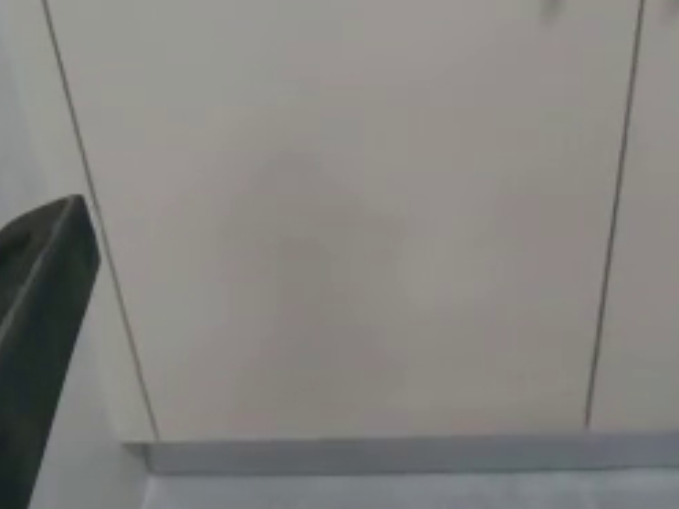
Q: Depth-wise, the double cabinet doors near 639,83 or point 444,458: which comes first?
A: The double cabinet doors near 639,83.
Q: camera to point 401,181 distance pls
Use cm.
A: 64.2 centimeters.
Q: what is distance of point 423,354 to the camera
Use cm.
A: 73.7 centimeters.
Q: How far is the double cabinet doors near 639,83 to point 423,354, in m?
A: 0.276 meters.
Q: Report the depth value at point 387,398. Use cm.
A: 76.7 centimeters.
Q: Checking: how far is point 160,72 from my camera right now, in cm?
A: 59.6 centimeters.
